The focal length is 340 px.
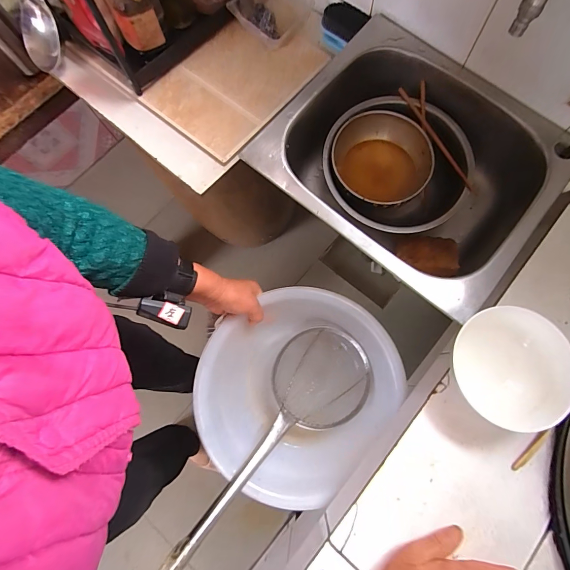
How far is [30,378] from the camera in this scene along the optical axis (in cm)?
18.2

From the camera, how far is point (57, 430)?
7.85 inches

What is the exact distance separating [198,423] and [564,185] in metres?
0.68

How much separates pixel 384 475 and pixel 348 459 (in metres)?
0.15

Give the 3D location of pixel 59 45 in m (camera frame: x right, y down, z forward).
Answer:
(-0.405, -0.432, 0.628)

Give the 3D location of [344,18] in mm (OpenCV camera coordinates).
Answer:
(111, -492, 612)

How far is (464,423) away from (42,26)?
932mm

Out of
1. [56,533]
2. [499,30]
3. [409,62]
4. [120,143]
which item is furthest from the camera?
[120,143]

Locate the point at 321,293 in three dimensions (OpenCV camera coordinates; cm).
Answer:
(6.2, 1.3, 56.8)

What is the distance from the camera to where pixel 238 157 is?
1.802ft

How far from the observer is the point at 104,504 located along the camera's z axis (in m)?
0.23

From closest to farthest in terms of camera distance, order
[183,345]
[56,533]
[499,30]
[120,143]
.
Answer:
[56,533]
[499,30]
[183,345]
[120,143]

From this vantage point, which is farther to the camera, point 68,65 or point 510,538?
point 68,65

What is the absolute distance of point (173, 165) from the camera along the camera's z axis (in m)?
0.58

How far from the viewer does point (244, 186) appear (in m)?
0.72

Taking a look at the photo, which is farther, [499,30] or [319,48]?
[319,48]

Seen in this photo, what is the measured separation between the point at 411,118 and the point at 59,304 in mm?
608

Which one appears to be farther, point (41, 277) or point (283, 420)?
point (283, 420)

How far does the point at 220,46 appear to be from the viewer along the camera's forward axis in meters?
0.64

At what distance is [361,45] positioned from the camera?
58.5 cm

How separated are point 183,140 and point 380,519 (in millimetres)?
642

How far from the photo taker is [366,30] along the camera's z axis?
0.59 meters

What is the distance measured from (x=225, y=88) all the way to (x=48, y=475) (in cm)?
62.9
